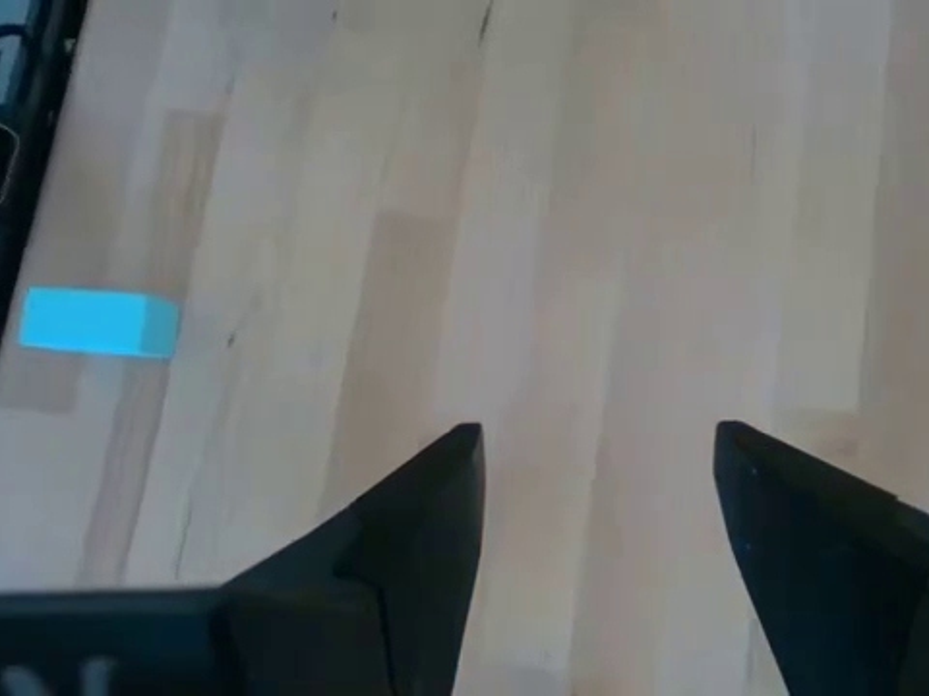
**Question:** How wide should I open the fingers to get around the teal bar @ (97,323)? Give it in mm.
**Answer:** 32 mm wide.

